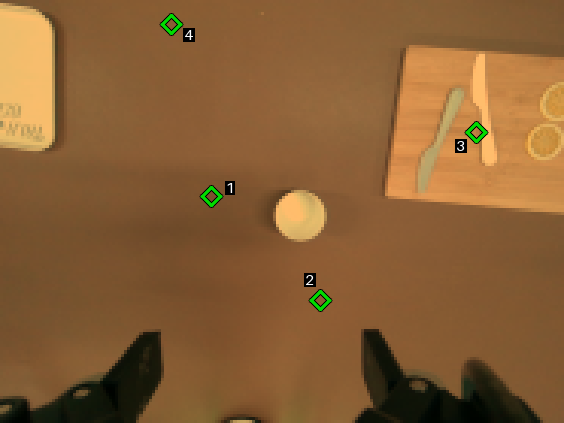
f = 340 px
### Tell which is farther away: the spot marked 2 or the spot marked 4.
The spot marked 2

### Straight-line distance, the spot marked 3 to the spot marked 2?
387 millimeters

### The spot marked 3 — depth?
544 millimeters

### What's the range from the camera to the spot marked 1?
589 millimeters

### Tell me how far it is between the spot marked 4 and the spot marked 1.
280 millimeters

